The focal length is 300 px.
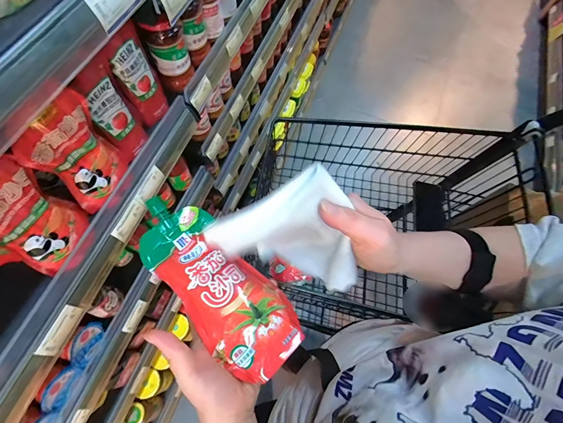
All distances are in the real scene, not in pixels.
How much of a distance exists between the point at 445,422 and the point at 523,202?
1.786 feet

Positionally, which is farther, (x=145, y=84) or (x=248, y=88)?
(x=248, y=88)

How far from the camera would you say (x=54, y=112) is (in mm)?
340

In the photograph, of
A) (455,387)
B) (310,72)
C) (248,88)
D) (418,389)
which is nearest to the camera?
(455,387)

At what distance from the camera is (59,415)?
544 millimetres

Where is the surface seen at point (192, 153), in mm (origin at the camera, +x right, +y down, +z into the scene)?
(-209, -137, 711)

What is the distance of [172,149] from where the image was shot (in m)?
0.552

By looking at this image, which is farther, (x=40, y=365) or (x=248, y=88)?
(x=248, y=88)

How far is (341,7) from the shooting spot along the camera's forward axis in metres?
2.017

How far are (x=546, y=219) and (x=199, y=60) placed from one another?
58.6 cm

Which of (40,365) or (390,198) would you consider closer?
(40,365)

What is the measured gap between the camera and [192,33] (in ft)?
1.718

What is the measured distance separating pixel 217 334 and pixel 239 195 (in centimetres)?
88.6

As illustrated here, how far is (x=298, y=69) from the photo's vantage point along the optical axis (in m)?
1.428

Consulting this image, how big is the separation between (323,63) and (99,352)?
6.187 feet

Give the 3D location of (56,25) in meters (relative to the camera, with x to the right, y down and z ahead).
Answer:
(-0.207, -0.171, 0.277)

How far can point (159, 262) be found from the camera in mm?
315

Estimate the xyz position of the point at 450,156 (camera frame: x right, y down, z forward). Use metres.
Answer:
(0.442, -0.143, 0.788)

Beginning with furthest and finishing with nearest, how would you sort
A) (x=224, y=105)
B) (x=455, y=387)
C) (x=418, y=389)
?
(x=224, y=105)
(x=418, y=389)
(x=455, y=387)

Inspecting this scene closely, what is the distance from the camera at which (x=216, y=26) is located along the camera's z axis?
59.3cm

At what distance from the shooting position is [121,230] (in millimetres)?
474

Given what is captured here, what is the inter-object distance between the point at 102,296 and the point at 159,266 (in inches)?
13.74

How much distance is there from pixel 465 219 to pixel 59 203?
0.839m
